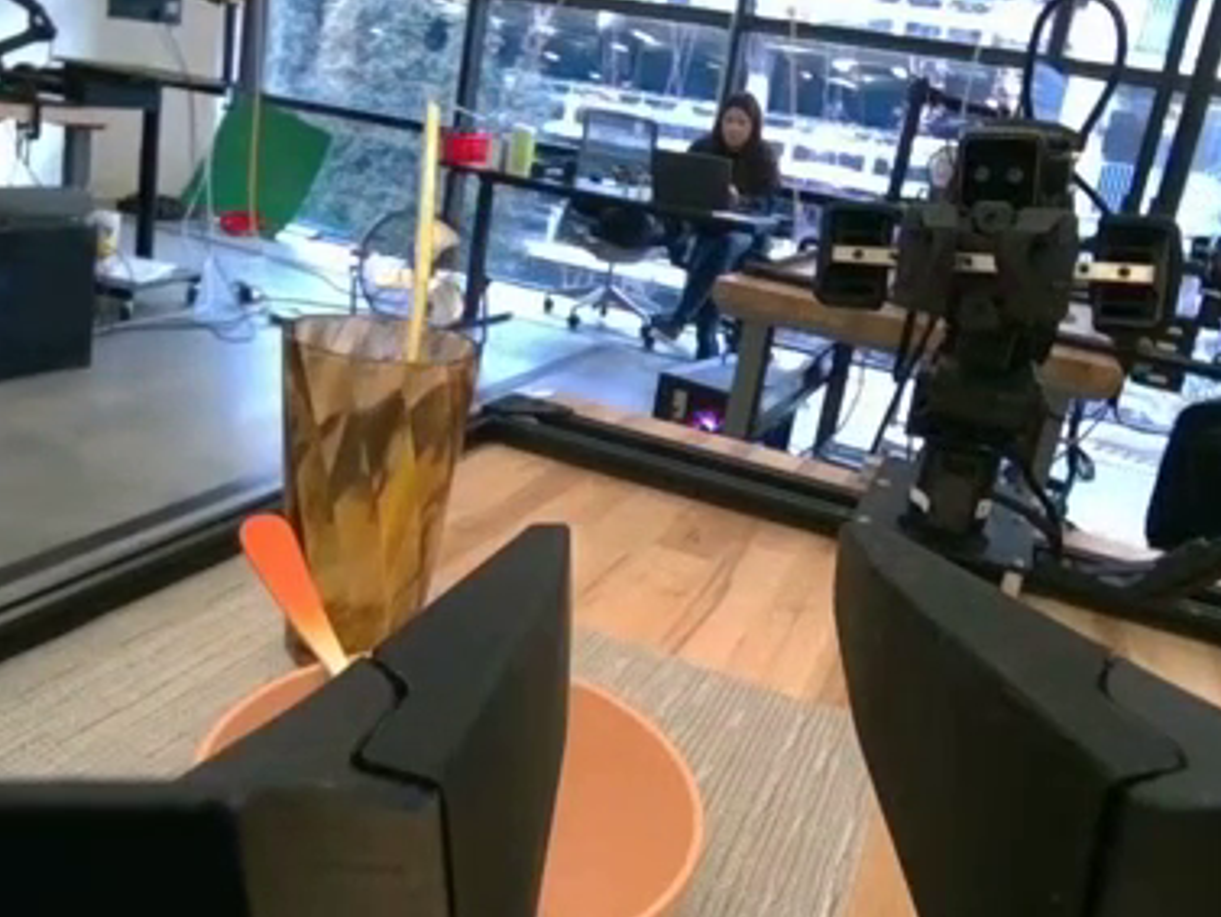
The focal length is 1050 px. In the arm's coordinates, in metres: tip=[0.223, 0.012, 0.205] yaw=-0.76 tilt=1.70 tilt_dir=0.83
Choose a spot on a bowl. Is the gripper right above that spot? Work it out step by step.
Bowl: at (581, 808)
Spot straight below the gripper: below the image
Offset right in the image ~ -0.001 m
Offset up in the image ~ 0.202 m
Image right, in the arm's axes = (cos(yaw), sin(yaw)) = (cos(-0.76), sin(-0.76)) = (0.725, -0.689)
Image up, in the arm's axes = (-sin(yaw), cos(yaw)) = (0.689, 0.725)
Move = offset right * image right + offset up * image up = -0.001 * (0.725, -0.689) + 0.202 * (0.689, 0.725) = (0.138, 0.147) m
New position = tip + move = (0.223, 0.012) + (0.138, 0.147) = (0.361, 0.159) m
Length of the move = sqrt(0.138**2 + 0.147**2) = 0.202 m
Lined up (within 0.02 m)? 0.202 >= 0.02, so no
